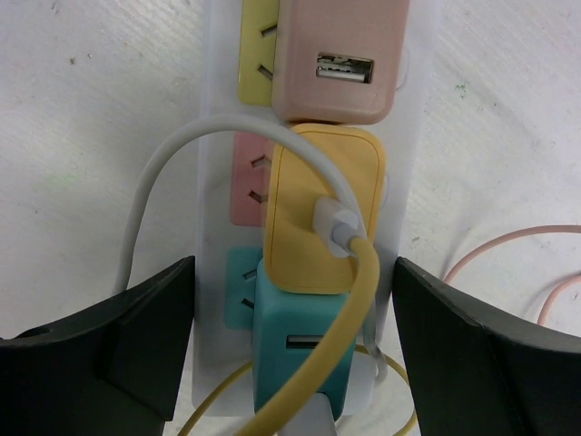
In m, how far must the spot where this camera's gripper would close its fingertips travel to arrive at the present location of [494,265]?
0.099

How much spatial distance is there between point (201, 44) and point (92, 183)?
2.64 inches

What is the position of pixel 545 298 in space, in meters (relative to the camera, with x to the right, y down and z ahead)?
(0.127, 0.038, 0.181)

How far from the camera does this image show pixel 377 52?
0.103 meters

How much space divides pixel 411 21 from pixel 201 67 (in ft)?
0.270

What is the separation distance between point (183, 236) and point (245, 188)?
4.3 centimetres

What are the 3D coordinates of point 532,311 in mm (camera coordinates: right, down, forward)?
(121, 45, 182)

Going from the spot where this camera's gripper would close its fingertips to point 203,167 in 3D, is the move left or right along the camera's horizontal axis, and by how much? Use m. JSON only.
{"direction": "left", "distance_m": 0.030}

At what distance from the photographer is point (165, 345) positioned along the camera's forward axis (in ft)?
0.362

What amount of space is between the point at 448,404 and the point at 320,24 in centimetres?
10.7

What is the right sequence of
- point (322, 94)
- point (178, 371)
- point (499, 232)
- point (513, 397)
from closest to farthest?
point (513, 397), point (322, 94), point (178, 371), point (499, 232)

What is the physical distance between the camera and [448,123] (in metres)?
0.150

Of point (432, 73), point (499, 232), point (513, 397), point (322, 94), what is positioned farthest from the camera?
point (499, 232)

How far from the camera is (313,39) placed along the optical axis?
9.8 cm

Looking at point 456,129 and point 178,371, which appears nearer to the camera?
point 178,371

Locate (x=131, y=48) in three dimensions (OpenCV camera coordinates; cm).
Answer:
(-6.0, -6.3, 12.7)

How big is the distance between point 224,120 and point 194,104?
0.031 metres

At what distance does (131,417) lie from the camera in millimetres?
88

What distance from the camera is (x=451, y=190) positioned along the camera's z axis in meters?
0.158

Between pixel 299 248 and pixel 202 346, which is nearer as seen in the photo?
pixel 299 248

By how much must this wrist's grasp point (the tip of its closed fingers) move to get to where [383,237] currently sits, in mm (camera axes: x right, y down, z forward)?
(38, -12, 3)

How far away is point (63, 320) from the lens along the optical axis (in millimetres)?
85

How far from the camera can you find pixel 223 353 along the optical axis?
0.139 meters

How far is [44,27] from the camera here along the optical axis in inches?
4.79

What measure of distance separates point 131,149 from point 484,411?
0.138m

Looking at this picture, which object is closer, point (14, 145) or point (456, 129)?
point (14, 145)

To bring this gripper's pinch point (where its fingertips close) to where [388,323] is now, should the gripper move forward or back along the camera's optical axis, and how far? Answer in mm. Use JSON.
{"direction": "forward", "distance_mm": 23}
